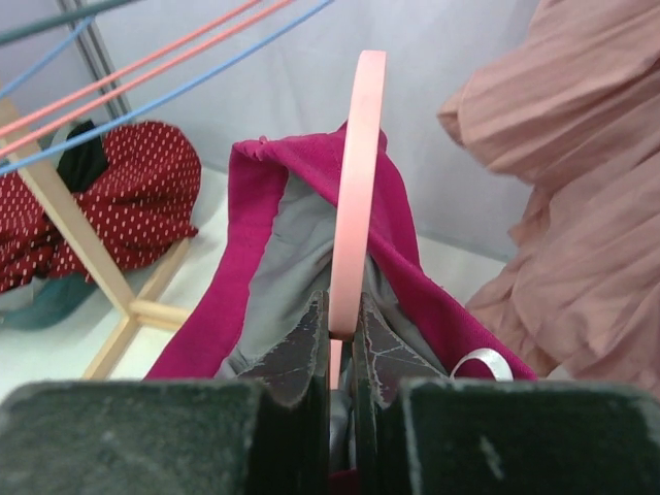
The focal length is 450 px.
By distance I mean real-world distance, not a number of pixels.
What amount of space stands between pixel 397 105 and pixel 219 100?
0.299 m

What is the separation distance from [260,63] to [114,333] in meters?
0.402

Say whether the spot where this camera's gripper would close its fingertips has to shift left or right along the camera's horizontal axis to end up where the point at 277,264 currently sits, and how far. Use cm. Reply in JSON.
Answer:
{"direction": "left", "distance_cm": 3.6}

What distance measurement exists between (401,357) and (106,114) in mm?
883

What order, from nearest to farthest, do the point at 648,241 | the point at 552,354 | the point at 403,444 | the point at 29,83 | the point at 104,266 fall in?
the point at 403,444
the point at 648,241
the point at 552,354
the point at 104,266
the point at 29,83

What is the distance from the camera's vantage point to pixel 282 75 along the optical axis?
24.20 inches

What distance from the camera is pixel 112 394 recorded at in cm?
3.4

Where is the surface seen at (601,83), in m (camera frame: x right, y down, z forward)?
(0.143, -0.086, 0.227)

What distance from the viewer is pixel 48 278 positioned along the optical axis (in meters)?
0.520

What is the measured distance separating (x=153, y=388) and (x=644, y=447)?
36 mm

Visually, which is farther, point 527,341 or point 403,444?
point 527,341

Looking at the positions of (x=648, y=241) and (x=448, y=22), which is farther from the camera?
(x=448, y=22)

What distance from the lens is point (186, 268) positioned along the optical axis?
64.7 cm

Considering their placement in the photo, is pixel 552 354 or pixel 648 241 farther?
pixel 552 354

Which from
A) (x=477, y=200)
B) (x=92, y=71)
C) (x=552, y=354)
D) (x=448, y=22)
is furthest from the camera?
(x=92, y=71)

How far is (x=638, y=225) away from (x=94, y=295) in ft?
2.065

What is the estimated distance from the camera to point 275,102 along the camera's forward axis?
652 millimetres

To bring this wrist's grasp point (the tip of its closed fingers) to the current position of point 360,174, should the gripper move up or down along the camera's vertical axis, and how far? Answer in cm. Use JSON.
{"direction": "up", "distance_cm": 3.3}

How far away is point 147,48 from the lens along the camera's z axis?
70.6 centimetres

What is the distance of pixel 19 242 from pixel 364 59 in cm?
54.1

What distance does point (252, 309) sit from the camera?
0.265 meters

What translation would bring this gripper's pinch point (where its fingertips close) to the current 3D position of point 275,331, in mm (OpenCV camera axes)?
(-34, 28, 95)

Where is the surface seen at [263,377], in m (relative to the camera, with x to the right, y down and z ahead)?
(-0.011, 0.023, 0.078)

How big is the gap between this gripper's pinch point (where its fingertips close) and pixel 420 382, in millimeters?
115

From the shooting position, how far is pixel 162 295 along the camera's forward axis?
616 mm

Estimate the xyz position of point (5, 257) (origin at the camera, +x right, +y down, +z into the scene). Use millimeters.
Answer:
(-370, 11, 520)

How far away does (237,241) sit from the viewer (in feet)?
0.995
